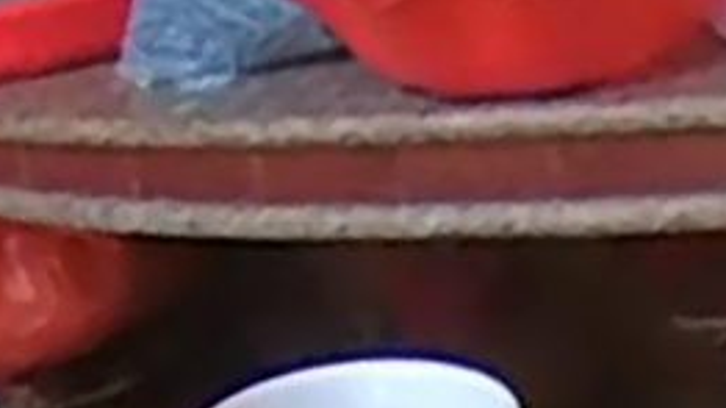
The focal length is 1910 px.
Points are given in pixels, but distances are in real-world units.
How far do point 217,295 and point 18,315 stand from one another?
14.5 cm

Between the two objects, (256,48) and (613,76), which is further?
(256,48)

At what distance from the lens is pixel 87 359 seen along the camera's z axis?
4.153 feet

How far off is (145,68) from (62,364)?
1.013 feet

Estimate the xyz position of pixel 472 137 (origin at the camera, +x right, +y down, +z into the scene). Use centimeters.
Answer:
(4.9, -3.0, 87.7)

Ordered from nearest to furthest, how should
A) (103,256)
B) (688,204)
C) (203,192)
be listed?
1. (688,204)
2. (203,192)
3. (103,256)

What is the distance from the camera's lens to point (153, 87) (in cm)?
102.1

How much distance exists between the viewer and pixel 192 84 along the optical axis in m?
1.013

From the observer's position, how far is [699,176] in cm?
85.7

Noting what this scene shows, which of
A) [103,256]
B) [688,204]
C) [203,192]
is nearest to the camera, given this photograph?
[688,204]

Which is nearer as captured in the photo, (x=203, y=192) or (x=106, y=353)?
(x=203, y=192)

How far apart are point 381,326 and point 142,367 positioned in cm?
18.3

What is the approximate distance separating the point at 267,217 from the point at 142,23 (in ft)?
0.486

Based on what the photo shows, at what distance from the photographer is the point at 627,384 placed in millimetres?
1381

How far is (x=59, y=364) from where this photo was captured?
1255 mm

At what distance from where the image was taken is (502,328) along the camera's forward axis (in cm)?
138.6

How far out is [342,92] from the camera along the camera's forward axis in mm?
958

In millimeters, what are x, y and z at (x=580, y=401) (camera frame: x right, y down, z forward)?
(154, 140, 1384)

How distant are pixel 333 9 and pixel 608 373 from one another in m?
0.550

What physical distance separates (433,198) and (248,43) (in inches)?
6.21

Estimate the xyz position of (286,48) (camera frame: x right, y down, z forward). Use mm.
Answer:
(-40, -81, 1002)

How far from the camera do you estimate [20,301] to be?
4.055 feet
